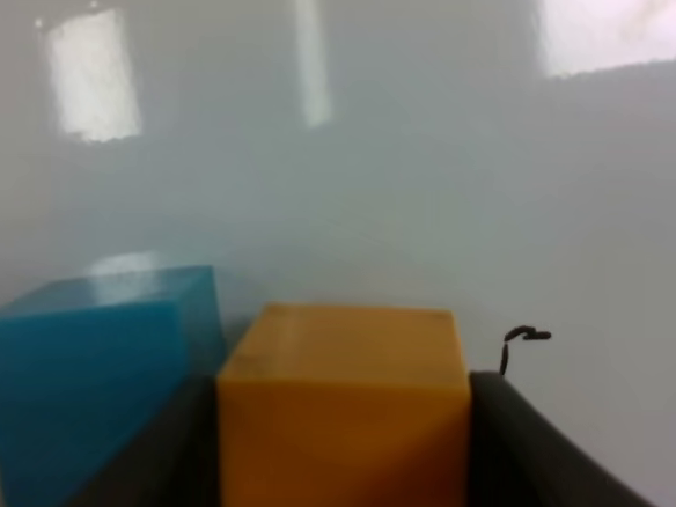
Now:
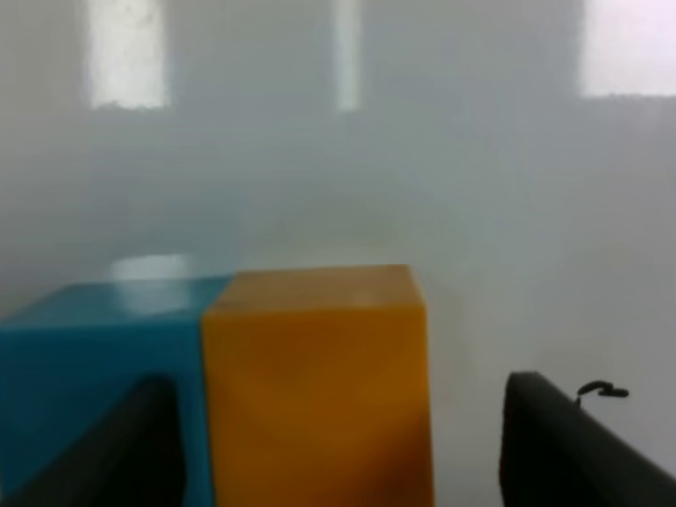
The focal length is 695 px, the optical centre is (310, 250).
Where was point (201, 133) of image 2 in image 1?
[123, 133]
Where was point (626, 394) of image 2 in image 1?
[548, 336]
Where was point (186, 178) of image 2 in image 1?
[114, 177]
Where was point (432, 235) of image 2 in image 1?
[350, 206]
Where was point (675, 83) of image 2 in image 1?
[555, 41]
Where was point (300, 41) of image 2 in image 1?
[205, 37]
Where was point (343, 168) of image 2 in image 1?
[260, 152]
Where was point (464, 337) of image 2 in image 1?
[392, 298]
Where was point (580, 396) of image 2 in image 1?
[507, 342]
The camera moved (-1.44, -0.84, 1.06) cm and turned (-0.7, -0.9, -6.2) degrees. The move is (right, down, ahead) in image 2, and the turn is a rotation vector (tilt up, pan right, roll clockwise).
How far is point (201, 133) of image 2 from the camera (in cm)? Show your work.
Same point in image 1: (123, 133)
Lens distortion: small
Corrected for the turn = (123, 133) rotated by (0.7, 0.9, 6.2) degrees = (148, 106)
Parallax in x = 148 - 201 = -53 px
Pixels from centre = 148 - 310 = -162 px
Depth = (focal length × move right - pixels from centre × move ahead) / parallax = (695 × (-1.44) - (-162) × 1.06) / (-53) = (-1000.8 - (-171.72)) / (-53) = -829.08 / (-53) = 15.6 cm
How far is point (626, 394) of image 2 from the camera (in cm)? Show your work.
Same point in image 1: (548, 336)
Lens distortion: small
Corrected for the turn = (548, 336) rotated by (0.7, 0.9, 6.2) degrees = (550, 354)
Parallax in x = 550 - 626 = -76 px
Pixels from centre = 550 - 310 = 240 px
Depth = (focal length × move right - pixels from centre × move ahead) / parallax = (695 × (-1.44) - 240 × 1.06) / (-76) = (-1000.8 - 254.4) / (-76) = -1255.2 / (-76) = 16.5 cm
